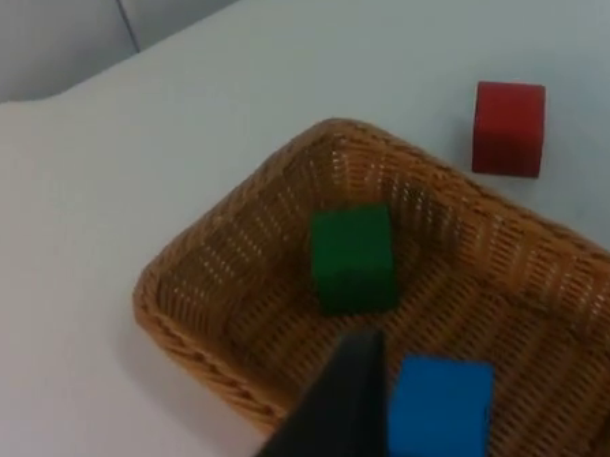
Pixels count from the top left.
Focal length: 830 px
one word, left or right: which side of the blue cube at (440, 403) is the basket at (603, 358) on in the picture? right
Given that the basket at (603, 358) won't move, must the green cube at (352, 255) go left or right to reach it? right
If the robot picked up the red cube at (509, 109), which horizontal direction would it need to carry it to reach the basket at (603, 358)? right
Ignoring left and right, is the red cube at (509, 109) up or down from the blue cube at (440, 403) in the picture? up
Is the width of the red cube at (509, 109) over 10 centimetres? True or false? false
